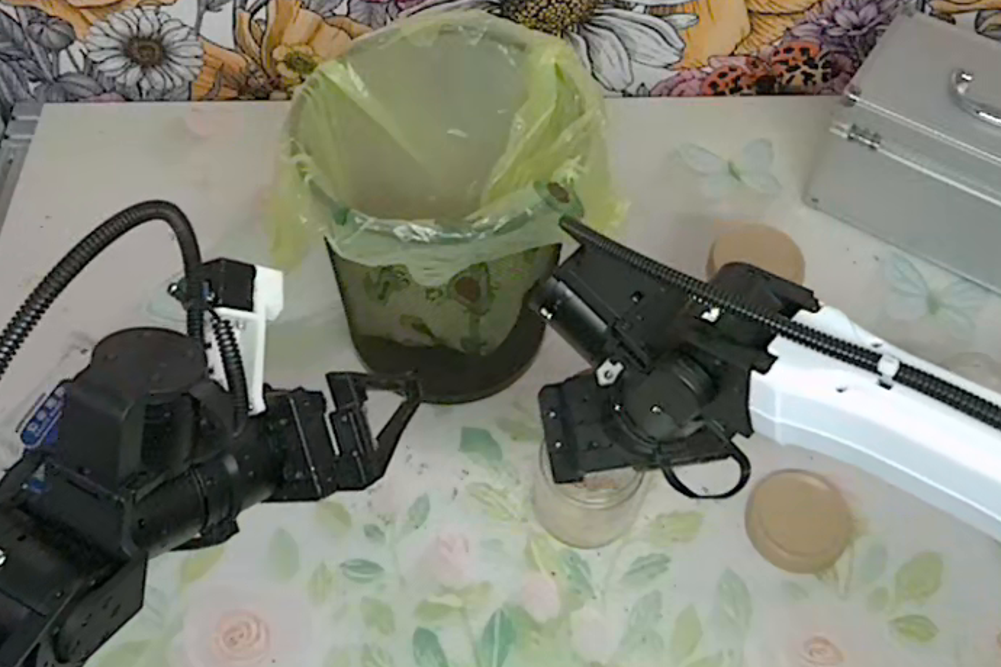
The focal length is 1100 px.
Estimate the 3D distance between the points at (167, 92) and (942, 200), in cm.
83.3
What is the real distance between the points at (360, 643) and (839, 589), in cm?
38.8
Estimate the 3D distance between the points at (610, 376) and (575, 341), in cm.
9.7
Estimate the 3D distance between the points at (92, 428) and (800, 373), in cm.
34.5
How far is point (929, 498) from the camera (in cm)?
52.4
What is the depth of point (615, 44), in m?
1.22
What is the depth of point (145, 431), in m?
0.54
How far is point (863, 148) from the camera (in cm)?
105.1
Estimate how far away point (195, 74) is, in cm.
124.5
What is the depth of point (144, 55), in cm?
122.5
